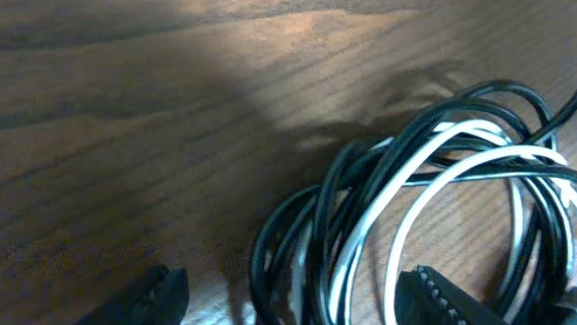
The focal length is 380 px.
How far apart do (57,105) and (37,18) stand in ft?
0.070

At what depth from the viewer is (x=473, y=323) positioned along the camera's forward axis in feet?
0.218

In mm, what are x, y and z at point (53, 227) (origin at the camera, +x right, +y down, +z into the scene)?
(-56, 15, 91)

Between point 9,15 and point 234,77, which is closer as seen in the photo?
point 9,15

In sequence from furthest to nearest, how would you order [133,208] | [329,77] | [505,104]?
[505,104] → [329,77] → [133,208]

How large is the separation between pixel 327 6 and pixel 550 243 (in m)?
0.127

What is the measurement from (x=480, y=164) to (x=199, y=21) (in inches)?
4.05

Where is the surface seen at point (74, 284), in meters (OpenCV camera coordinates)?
(-0.052, 0.030, 0.093)

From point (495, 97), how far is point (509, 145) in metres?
0.039

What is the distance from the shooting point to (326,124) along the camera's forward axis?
12.5 cm

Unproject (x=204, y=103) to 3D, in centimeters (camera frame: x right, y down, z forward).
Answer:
(-2.4, -1.7, 10.7)

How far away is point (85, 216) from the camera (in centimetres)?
9.4

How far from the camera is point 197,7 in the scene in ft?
0.350

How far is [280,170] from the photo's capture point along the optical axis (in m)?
0.117

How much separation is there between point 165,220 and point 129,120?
1.09 inches

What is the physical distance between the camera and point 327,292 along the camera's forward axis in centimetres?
10.7

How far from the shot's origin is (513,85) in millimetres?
145

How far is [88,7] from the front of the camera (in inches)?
3.72

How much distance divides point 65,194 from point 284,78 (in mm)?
68

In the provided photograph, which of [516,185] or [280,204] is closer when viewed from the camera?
[280,204]

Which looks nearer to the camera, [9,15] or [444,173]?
[9,15]

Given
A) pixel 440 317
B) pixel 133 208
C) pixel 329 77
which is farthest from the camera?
pixel 329 77

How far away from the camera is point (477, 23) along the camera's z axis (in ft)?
0.520
